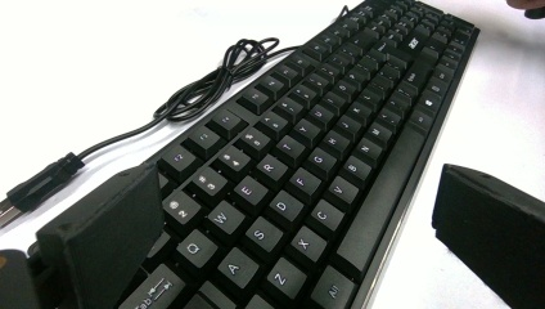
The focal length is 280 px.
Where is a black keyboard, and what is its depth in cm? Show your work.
Position in the image: (289, 173)
Edge pixels: (197, 124), (404, 210)
Apparent size = √((404 - 197)² + (210 - 124)²) = 224 px
Actual size ≈ 12.9 cm
Depth = focal length × actual size / apparent size = 280 × 12.9 / 224 = 16.1 cm
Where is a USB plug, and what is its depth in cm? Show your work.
Position in the image: (39, 188)
Edge pixels: (31, 179), (44, 200)
Apparent size = √((44 - 31)² + (200 - 179)²) = 25 px
Actual size ≈ 1.2 cm
Depth = focal length × actual size / apparent size = 280 × 1.2 / 25 = 13.4 cm
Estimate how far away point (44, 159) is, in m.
0.161
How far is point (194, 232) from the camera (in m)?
0.126
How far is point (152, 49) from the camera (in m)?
0.240
